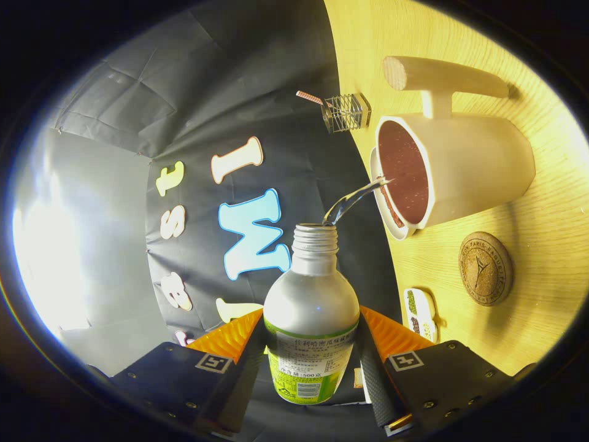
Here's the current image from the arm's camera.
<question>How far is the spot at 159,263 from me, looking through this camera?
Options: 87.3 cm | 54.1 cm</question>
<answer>87.3 cm</answer>
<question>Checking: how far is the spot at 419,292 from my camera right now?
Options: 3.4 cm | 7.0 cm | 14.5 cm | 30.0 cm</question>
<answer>30.0 cm</answer>
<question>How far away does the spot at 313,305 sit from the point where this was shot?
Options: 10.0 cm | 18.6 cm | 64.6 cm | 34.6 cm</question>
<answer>10.0 cm</answer>
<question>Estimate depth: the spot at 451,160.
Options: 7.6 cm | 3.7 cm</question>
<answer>7.6 cm</answer>
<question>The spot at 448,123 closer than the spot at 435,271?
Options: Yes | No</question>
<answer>Yes</answer>
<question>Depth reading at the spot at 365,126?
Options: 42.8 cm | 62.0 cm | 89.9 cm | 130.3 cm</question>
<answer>42.8 cm</answer>
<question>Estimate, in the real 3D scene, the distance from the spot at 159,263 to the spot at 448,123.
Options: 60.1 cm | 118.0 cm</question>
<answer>118.0 cm</answer>
